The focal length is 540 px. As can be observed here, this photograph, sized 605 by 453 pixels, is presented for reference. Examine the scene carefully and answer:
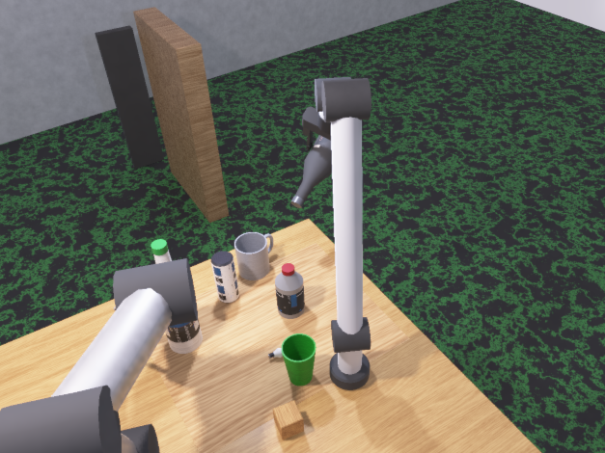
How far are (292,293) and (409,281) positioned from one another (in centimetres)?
141.1

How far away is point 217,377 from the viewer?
1196 millimetres

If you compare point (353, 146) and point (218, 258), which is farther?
point (218, 258)

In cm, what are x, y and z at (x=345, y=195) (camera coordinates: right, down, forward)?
(7.5, -5.4, 93.0)

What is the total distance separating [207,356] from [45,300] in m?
1.650

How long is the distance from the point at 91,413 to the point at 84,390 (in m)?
0.044

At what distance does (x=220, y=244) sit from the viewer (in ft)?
9.253

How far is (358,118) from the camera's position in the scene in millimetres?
873

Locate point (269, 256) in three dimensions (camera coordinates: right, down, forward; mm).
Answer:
(-89, 83, 1483)

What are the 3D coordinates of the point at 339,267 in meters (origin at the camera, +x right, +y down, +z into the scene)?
(0.068, 0.076, 1.007)

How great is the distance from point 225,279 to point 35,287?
1725mm

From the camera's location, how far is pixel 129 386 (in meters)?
0.770

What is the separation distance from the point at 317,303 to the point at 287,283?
0.137 m

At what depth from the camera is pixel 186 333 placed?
3.965 ft

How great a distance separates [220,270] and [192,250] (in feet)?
5.106

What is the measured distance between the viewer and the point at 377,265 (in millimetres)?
2652

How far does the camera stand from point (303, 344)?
3.814 ft

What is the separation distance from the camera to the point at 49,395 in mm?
1181

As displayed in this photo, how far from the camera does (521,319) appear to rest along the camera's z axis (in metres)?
2.356
